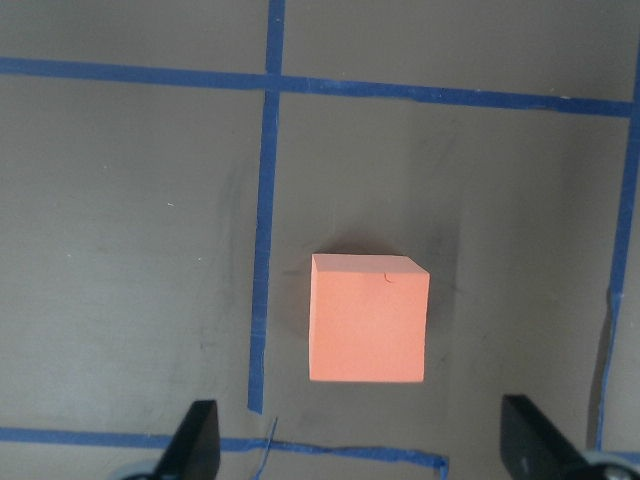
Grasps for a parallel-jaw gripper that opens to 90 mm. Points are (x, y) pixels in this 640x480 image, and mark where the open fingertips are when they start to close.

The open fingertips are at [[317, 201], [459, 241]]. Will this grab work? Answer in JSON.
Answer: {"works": false, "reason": "misses"}

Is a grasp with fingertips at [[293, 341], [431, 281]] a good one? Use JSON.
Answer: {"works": true}

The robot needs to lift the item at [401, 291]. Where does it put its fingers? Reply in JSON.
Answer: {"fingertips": [[293, 309], [430, 313]]}

